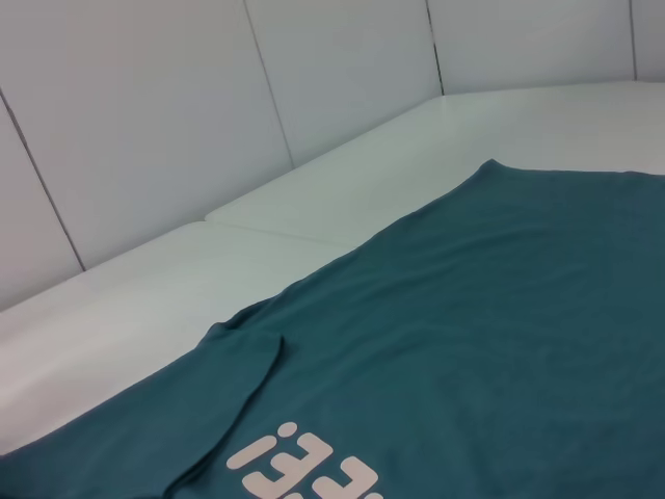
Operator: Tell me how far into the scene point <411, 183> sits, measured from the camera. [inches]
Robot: 33.0 inches
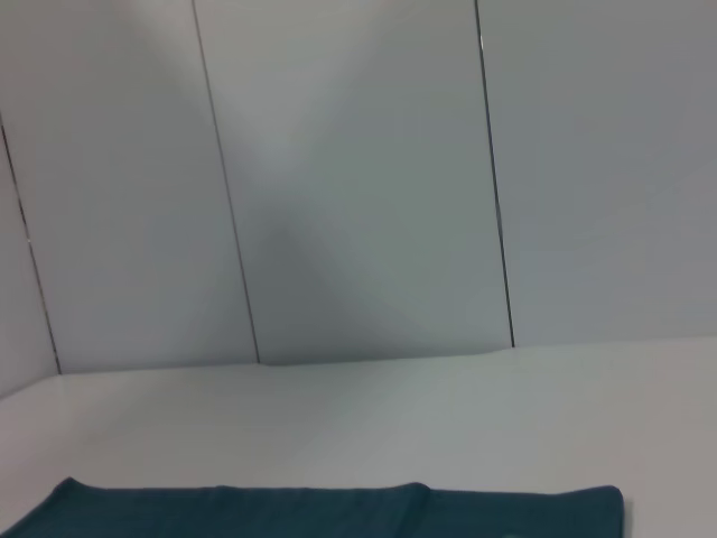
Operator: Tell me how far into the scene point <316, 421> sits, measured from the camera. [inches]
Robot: 30.7 inches
